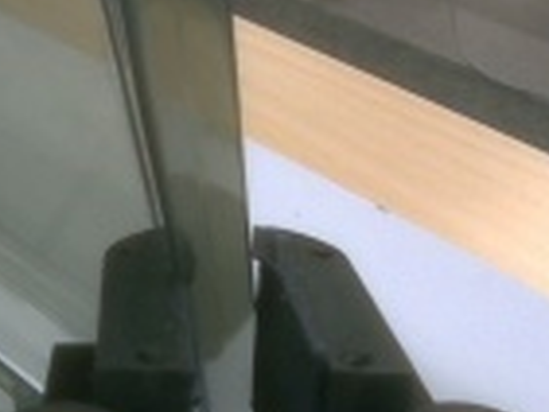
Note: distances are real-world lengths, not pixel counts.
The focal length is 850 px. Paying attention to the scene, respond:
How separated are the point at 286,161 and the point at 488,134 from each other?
0.11 m

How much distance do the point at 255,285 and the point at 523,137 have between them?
1449 millimetres

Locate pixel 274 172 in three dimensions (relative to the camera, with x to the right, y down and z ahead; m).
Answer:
(-0.001, -0.011, 0.299)

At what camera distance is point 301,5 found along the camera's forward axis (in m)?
1.75

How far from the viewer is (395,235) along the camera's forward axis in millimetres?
282

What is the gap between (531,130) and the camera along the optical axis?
1.51m

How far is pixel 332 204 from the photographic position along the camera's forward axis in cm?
29.1

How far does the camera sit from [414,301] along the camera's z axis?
10.30 inches

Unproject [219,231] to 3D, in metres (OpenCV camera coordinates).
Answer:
(-0.006, 0.003, 0.096)

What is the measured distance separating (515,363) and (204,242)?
176 millimetres

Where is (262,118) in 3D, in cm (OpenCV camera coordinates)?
(-0.6, -3.6, 36.1)

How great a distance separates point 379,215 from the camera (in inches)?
11.37

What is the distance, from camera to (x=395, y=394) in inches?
2.99

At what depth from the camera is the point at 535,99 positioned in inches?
62.55

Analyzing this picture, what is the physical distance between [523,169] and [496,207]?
2.9 cm

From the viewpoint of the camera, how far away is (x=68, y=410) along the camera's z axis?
2.67 inches
